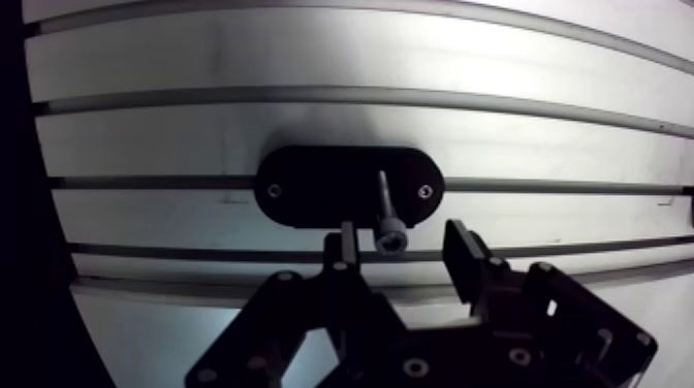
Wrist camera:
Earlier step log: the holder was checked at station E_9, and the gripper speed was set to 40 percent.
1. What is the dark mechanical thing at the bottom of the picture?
A robot gripper
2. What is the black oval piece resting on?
The black oval piece is on a pale, grooved metal surface.
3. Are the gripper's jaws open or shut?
The gripper's jaws are open.
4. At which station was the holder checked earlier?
Station E_9
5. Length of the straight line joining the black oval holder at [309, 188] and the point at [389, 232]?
2.2 in.
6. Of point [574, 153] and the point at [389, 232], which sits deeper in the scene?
Point [574, 153].
